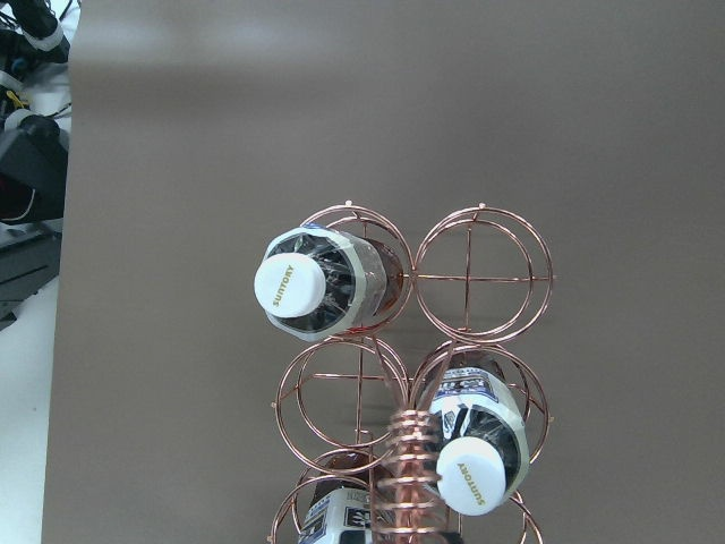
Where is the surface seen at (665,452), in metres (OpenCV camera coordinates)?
(0.268, 0.157, 0.466)

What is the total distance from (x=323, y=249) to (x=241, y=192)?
0.807ft

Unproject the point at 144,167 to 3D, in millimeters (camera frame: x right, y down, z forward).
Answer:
(-204, -101, 492)

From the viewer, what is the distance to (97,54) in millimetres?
495

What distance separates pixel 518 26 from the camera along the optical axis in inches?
18.79

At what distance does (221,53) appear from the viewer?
1.608ft

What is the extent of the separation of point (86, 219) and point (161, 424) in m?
0.204

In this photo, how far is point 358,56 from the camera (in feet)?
1.588

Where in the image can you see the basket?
[410,472]

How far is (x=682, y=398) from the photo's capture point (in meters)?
0.466

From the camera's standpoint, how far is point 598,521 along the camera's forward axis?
46.8 cm

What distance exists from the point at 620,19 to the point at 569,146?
4.87 inches

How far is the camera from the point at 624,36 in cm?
47.2

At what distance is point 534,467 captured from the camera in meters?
0.472

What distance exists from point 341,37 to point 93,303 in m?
0.337
